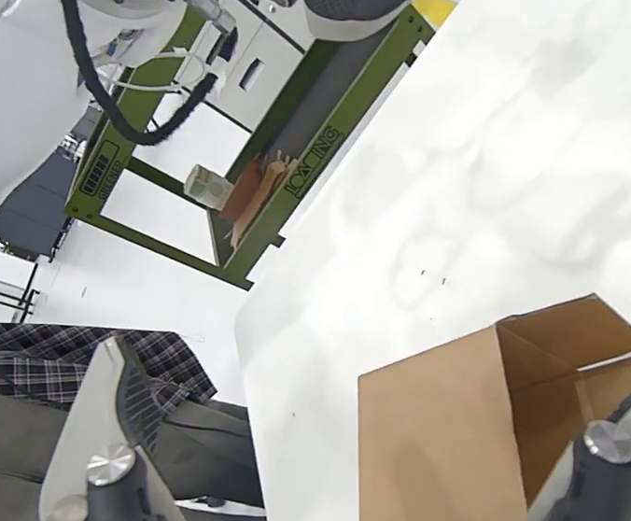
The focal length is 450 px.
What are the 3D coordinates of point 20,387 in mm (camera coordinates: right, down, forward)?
(-371, 157, 587)

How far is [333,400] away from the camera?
0.359 metres

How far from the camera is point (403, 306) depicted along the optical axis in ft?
1.091

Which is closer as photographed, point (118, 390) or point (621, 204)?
point (118, 390)

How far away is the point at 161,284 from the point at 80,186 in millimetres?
1869

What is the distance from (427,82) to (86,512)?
417mm

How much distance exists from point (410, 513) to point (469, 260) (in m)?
0.179

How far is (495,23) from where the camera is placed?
0.361 meters

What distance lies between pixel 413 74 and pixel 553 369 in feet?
1.075

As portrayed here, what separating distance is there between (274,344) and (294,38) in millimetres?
1350

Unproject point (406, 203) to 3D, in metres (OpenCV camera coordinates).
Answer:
(0.074, -0.050, 0.373)

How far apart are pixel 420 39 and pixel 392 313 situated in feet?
2.125

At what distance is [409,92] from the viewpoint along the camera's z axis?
427 millimetres

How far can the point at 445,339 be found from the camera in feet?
0.944

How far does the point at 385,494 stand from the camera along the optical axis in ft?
0.583

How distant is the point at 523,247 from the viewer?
0.264m

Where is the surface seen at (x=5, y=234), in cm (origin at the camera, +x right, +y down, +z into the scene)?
(-294.1, -24.7, 459.3)

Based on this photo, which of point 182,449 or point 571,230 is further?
point 182,449

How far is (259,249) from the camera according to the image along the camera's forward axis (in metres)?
0.954

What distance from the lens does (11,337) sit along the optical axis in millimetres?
638

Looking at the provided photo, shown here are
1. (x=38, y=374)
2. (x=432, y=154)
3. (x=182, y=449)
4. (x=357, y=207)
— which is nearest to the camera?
(x=432, y=154)

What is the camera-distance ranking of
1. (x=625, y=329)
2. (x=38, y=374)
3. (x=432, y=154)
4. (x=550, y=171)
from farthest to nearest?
(x=38, y=374), (x=432, y=154), (x=550, y=171), (x=625, y=329)
